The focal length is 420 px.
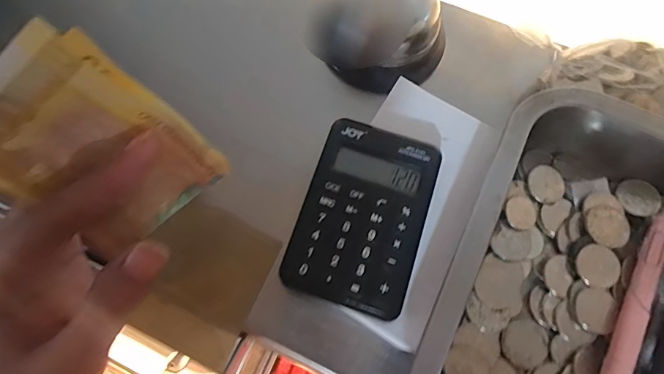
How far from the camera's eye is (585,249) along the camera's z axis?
23.6cm

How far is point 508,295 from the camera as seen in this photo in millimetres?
234

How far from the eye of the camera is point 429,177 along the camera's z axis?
0.740 ft

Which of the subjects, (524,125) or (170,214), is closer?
(170,214)

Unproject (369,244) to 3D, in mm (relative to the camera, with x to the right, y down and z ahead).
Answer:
(18, 28, 208)

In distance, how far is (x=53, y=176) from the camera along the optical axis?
0.506ft

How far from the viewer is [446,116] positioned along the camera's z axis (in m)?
0.246

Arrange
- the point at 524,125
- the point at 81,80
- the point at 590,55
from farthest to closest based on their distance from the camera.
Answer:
the point at 590,55, the point at 524,125, the point at 81,80

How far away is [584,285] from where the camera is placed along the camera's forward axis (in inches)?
9.20

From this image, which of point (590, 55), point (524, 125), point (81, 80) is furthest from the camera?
point (590, 55)

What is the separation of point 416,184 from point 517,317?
0.291 ft

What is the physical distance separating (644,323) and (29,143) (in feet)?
0.936

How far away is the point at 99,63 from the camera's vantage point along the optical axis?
0.435ft

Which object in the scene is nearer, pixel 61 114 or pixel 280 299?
pixel 61 114

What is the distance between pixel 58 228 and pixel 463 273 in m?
0.171

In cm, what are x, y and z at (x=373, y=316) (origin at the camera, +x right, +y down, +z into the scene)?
(2.0, 6.2, 20.5)

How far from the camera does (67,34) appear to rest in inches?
4.86

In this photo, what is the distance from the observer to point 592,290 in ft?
0.762

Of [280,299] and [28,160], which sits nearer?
[28,160]

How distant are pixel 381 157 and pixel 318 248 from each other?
60mm

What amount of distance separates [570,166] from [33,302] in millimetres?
285

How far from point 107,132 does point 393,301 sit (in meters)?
0.145

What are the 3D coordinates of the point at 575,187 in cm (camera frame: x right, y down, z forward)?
(13.9, 0.0, 25.3)
